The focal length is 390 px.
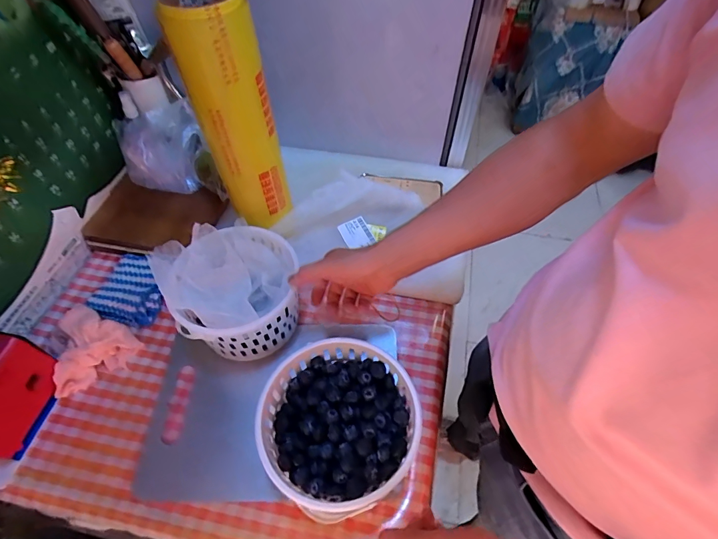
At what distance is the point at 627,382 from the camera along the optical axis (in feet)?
0.848

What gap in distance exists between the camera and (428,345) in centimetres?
59.0

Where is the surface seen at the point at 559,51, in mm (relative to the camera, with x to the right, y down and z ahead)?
(896, -974, 1746)

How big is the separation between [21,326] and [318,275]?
1.662ft

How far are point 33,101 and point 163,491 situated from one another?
0.601m

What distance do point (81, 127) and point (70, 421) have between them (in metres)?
0.491

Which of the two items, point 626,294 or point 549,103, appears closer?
point 626,294

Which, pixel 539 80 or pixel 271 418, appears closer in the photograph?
pixel 271 418

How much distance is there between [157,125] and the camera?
72.0 cm

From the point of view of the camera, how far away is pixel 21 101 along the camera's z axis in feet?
1.918

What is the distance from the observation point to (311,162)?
32.07 inches

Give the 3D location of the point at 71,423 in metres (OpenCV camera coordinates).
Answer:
(-0.396, 0.211, 0.537)

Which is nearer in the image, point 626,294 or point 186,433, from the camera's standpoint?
point 626,294

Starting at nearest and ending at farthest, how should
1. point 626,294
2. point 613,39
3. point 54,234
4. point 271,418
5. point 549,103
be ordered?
point 626,294, point 271,418, point 54,234, point 613,39, point 549,103

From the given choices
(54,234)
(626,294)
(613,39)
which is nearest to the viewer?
(626,294)

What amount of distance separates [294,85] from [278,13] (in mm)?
211

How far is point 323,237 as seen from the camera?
676 mm

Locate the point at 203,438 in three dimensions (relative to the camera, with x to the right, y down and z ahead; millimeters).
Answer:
(-215, 234, 541)

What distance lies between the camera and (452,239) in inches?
17.19

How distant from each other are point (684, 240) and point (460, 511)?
119.7cm

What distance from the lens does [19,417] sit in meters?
0.501

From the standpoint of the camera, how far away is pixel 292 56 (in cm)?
81.4

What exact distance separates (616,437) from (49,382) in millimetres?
658
